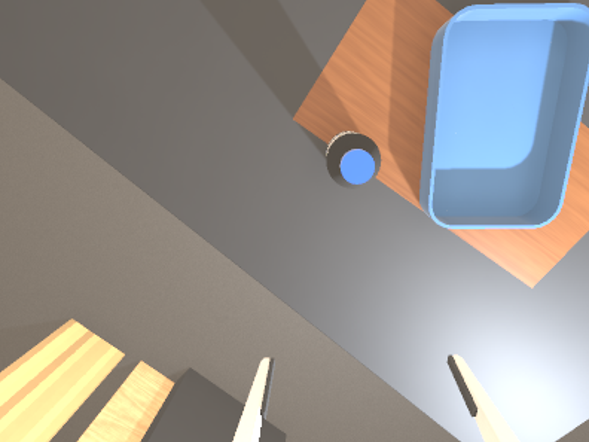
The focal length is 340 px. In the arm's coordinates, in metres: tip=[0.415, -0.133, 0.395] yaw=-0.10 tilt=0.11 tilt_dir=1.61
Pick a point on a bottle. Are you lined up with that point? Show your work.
Bottle: at (353, 161)
Where the gripper would land: (337, 197)
Offset right in the image ≈ 0.009 m
Offset up in the image ≈ 0.064 m
Image right, in the arm's axes = (cos(yaw), sin(yaw)) = (cos(-0.10), sin(-0.10)) = (0.995, -0.100)
Image up, in the arm's axes = (-sin(yaw), cos(yaw)) = (0.100, 0.995)
Move = offset right × image right + offset up × image up = 0.009 × (0.995, -0.100) + 0.064 × (0.100, 0.995) = (0.015, 0.063) m
New position = tip + move = (0.415, -0.133) + (0.015, 0.063) = (0.430, -0.070) m
Distance to move = √(0.015² + 0.063²) = 0.065 m
Lined up (within 0.02 m)? 0.065 ≥ 0.02, so no
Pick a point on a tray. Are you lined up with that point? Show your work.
Tray: at (504, 113)
Where the gripper would land: (337, 197)
Offset right in the image ≈ 0.210 m
Offset up in the image ≈ 0.103 m
Image right, in the arm's axes = (cos(yaw), sin(yaw)) = (cos(-0.10), sin(-0.10)) = (0.995, -0.100)
Image up, in the arm's axes = (-sin(yaw), cos(yaw)) = (0.100, 0.995)
Move = offset right × image right + offset up × image up = 0.210 × (0.995, -0.100) + 0.103 × (0.100, 0.995) = (0.219, 0.081) m
New position = tip + move = (0.415, -0.133) + (0.219, 0.081) = (0.634, -0.052) m
Distance to move = √(0.219² + 0.081²) = 0.233 m
Lined up (within 0.02 m)? 0.233 ≥ 0.02, so no
